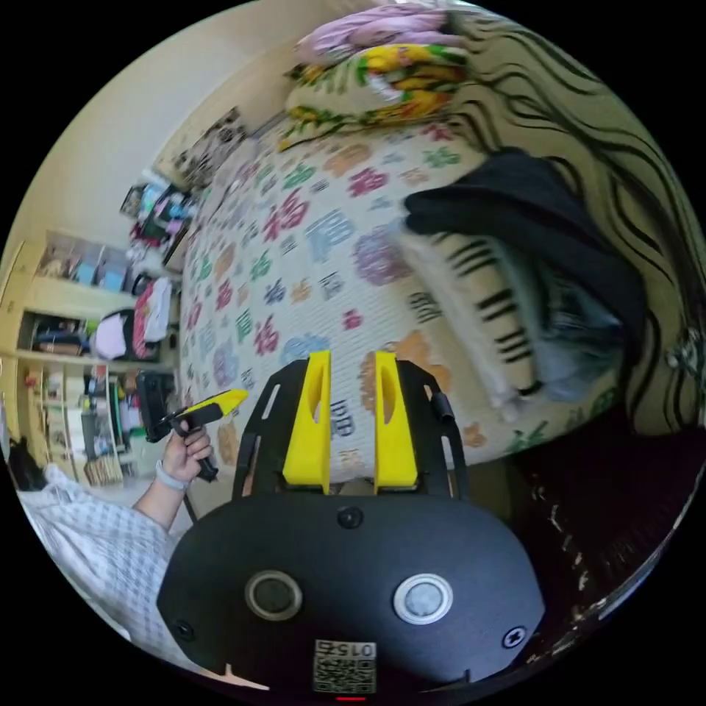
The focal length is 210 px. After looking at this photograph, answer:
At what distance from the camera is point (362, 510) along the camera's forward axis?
0.046 m

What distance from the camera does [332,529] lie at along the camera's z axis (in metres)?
0.042

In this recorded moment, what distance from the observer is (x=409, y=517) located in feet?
0.144

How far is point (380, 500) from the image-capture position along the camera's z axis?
0.048 m

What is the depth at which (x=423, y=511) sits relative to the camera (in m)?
0.045

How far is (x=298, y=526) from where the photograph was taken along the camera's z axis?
42mm

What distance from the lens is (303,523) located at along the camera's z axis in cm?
4.3

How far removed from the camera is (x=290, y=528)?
4.1 cm

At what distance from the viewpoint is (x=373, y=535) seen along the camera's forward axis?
4.1 cm
